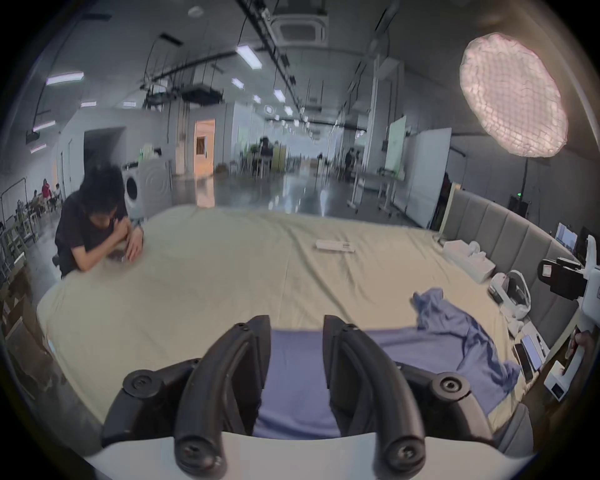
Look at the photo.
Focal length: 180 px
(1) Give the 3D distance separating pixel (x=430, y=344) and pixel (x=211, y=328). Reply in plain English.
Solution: Just about 50.7 cm.
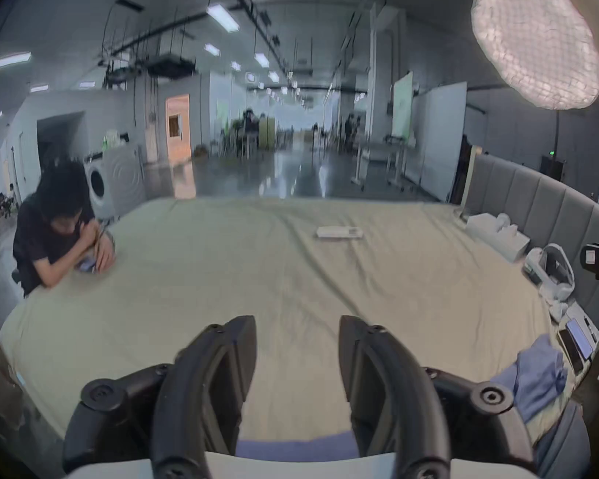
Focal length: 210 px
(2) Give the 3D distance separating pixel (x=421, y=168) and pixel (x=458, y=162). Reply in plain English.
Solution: Just about 113.3 cm.
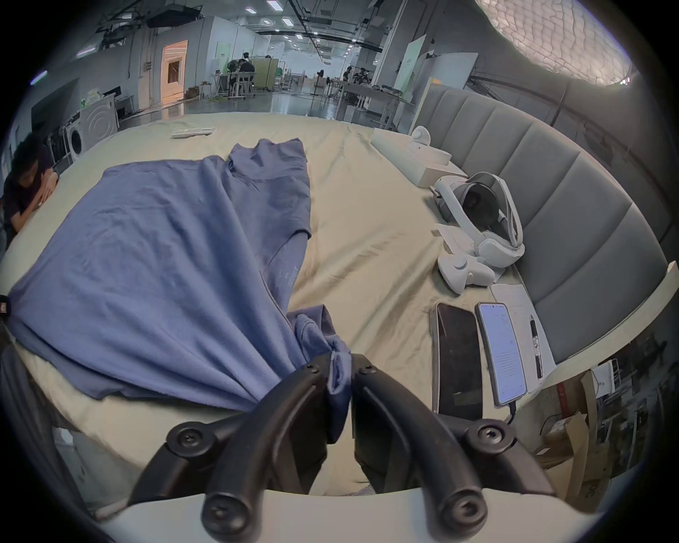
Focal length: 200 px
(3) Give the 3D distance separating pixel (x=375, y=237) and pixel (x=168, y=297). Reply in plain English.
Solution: Just about 28.1 cm.
